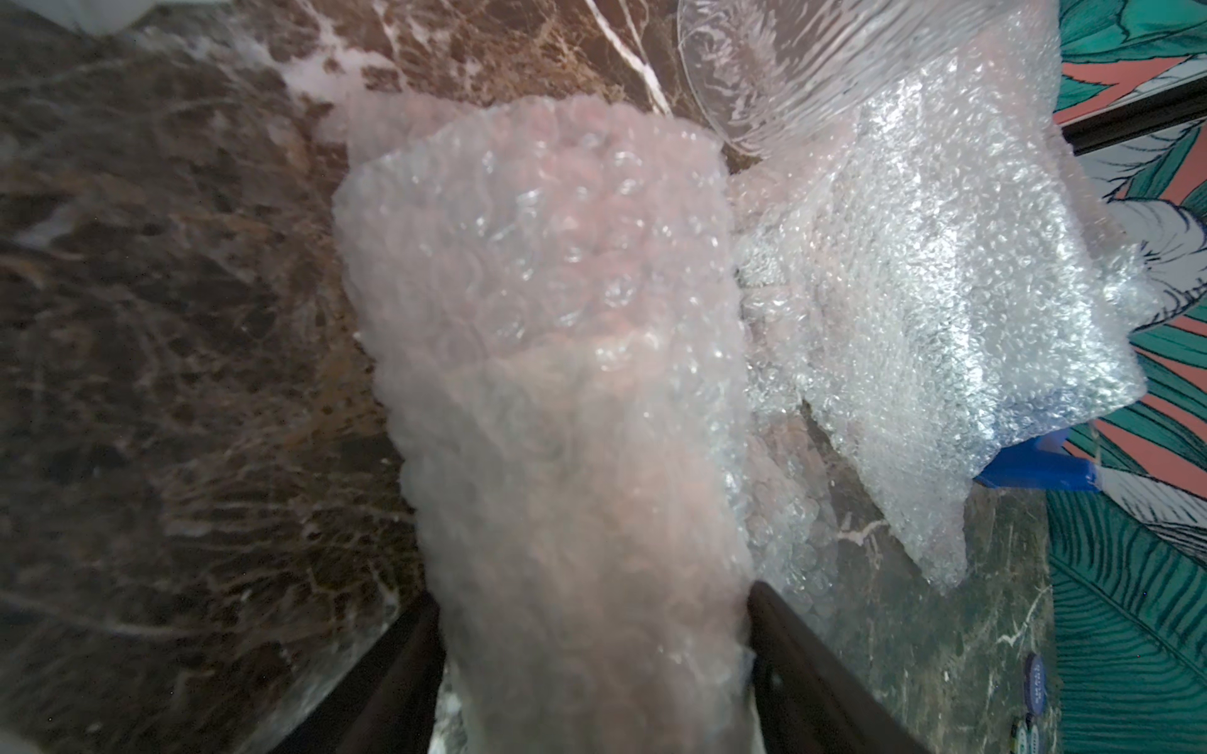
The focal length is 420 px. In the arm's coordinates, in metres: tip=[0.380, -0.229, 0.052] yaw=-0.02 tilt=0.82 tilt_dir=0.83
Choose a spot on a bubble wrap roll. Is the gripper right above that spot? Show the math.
Bubble wrap roll: at (928, 310)
Going straight down, the gripper lands at: (521, 561)
Error right in the image: about 0.279 m
Error up in the image: about 0.104 m
Image right, in the arm's axes = (cos(yaw), sin(yaw)) = (cos(-0.02), sin(-0.02)) = (1.000, -0.020)
Image up, in the arm's axes = (-sin(yaw), cos(yaw)) = (0.020, 1.000)
Move = error right * image right + error up * image up = 0.279 * (1.000, -0.020) + 0.104 * (0.020, 1.000) = (0.281, 0.098) m
New position = tip + move = (0.380, -0.229) + (0.281, 0.098) = (0.661, -0.131) m
Distance to move = sqrt(0.281^2 + 0.098^2) = 0.298 m
Lined up (within 0.02 m)? 0.298 >= 0.02, so no
